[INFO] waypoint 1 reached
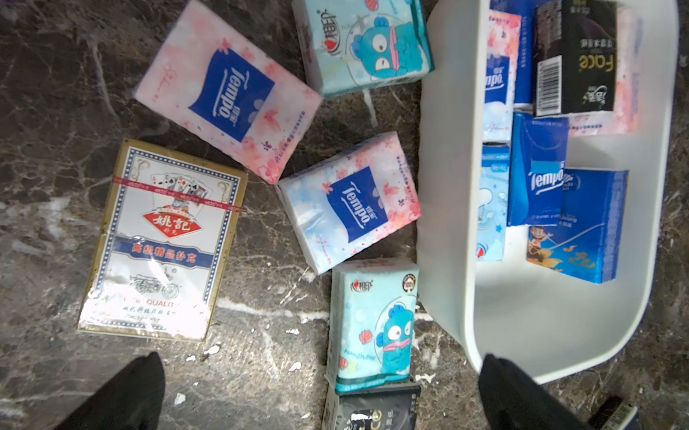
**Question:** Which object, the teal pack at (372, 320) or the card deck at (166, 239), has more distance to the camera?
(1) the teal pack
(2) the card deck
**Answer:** (1) the teal pack

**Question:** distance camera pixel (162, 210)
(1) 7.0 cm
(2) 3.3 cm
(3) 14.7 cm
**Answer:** (3) 14.7 cm

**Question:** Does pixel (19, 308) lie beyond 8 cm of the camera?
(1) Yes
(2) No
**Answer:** (1) Yes

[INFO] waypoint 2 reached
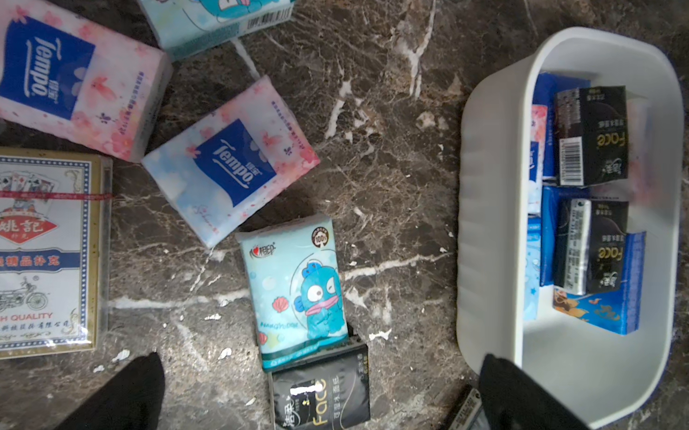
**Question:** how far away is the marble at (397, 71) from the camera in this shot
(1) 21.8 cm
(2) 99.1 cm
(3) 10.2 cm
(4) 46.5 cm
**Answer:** (1) 21.8 cm

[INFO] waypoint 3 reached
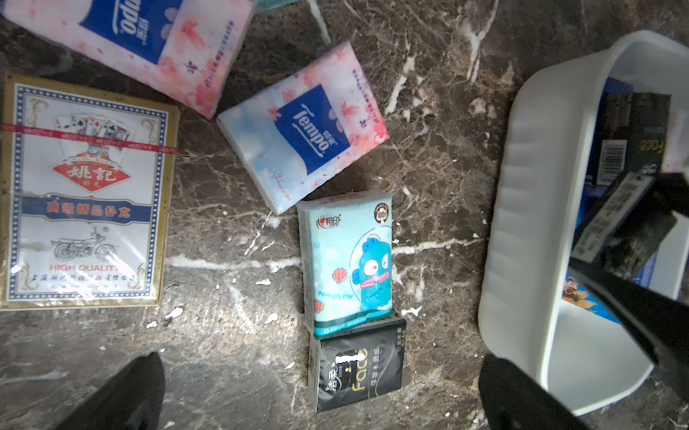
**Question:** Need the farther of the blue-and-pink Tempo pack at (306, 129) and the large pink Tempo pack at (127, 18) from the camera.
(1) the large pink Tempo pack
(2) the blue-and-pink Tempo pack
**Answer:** (2) the blue-and-pink Tempo pack

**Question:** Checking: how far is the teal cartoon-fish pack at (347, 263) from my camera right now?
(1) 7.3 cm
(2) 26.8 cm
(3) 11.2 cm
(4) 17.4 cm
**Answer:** (4) 17.4 cm

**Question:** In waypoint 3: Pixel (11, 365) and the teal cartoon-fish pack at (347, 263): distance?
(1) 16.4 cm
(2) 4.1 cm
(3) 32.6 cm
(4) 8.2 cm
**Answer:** (1) 16.4 cm

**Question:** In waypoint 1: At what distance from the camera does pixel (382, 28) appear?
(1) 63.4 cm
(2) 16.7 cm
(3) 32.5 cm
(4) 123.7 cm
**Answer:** (2) 16.7 cm

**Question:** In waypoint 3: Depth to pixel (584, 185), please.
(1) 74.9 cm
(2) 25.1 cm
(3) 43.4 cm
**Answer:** (2) 25.1 cm

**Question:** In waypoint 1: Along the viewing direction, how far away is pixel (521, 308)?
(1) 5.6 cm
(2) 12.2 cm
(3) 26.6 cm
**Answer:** (3) 26.6 cm

